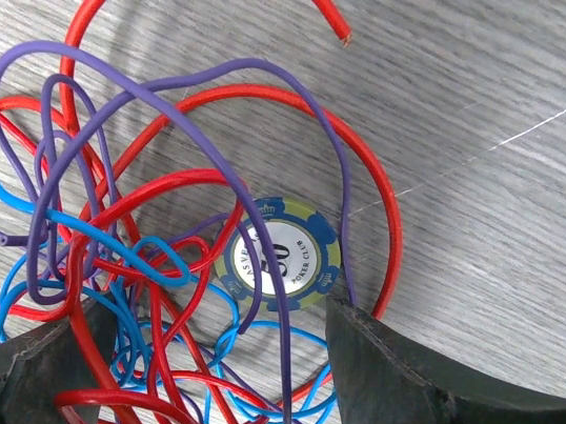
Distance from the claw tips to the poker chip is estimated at 1.4 in.
